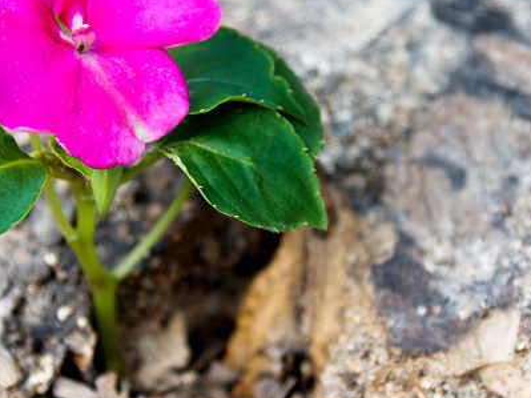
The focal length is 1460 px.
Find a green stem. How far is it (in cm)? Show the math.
Location: (87, 246)
Edge pixels: (33, 135), (121, 374)
Apparent span = √((121 - 33)² + (374 - 135)²) = 255 px
Actual span ≈ 4.1 cm
Depth = focal length · actual span / apparent span = 1460 · 4.1 / 255 = 23.5 cm
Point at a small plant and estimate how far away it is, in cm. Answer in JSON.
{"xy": [88, 96], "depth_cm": 19.5}
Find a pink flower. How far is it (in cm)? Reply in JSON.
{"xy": [76, 17], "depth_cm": 19.9}
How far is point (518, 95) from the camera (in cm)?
25.6
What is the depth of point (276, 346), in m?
0.256
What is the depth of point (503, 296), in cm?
23.4
